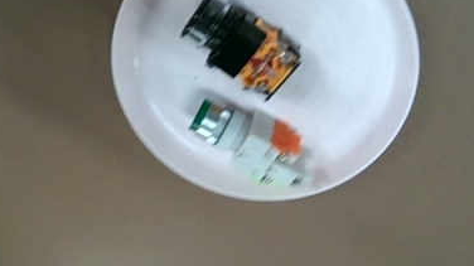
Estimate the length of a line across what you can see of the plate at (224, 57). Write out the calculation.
Actual span ≈ 18.6 cm
Endpoints: (111, 57), (419, 57)
Span in the image = 419 - 111 = 308 px
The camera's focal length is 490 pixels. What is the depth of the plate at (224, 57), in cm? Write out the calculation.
Depth = focal length · actual span / span in the image = 490 · 18.6 / 308 = 29.6 cm
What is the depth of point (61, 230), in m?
0.429
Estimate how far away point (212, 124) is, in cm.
31.3
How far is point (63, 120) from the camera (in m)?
0.376
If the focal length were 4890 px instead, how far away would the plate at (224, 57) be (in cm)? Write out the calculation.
Depth = focal length · actual span / span in the image = 4890 · 18.6 / 308 = 295.3 cm
